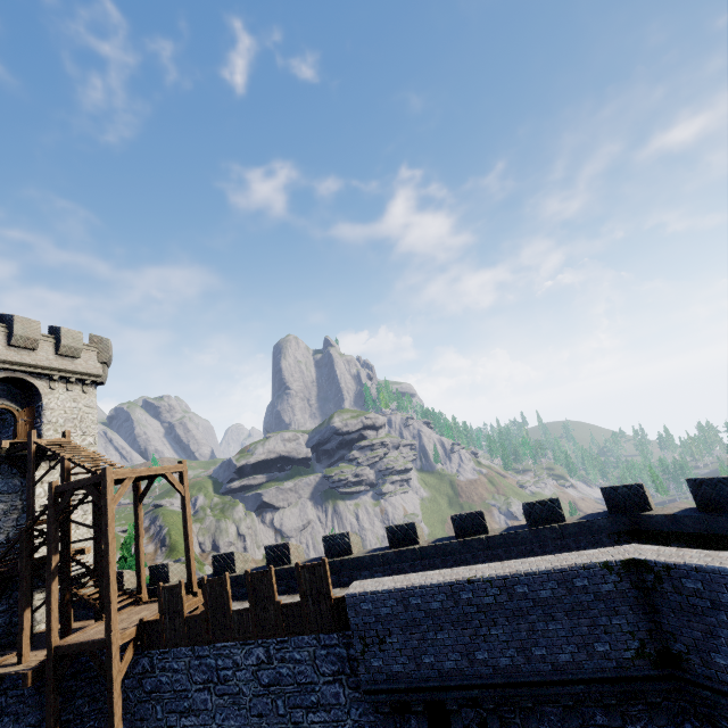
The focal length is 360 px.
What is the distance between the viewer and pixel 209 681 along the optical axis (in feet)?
41.9

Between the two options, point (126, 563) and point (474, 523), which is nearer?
point (474, 523)

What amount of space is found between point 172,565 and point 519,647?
16.7 metres

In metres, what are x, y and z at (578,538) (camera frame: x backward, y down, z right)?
(-13.34, 6.40, 7.86)

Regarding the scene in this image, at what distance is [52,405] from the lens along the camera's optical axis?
74.1 ft

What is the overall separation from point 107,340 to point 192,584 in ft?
61.2

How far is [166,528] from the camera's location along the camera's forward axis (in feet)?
233

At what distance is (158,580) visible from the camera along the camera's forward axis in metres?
18.4

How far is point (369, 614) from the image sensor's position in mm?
11125

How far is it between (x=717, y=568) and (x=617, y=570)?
2.09 metres

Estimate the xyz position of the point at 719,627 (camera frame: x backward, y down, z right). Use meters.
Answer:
(-7.95, 5.75, 7.77)

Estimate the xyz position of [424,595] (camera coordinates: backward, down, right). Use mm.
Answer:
(-10734, 6826, 1795)

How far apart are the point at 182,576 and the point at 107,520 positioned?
7.24 metres

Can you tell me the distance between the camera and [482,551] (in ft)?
46.3

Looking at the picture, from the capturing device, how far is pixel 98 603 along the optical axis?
16062 mm

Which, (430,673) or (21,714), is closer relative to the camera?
(430,673)

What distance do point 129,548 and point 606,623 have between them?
3369 cm

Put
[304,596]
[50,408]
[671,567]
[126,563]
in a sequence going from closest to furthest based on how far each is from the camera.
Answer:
[671,567]
[304,596]
[50,408]
[126,563]

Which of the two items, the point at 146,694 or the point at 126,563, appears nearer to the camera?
the point at 146,694

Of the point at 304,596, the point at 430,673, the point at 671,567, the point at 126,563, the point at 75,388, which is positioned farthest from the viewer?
the point at 126,563

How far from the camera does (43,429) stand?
2162cm

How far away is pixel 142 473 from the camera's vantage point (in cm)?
1573

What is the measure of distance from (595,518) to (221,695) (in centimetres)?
1463
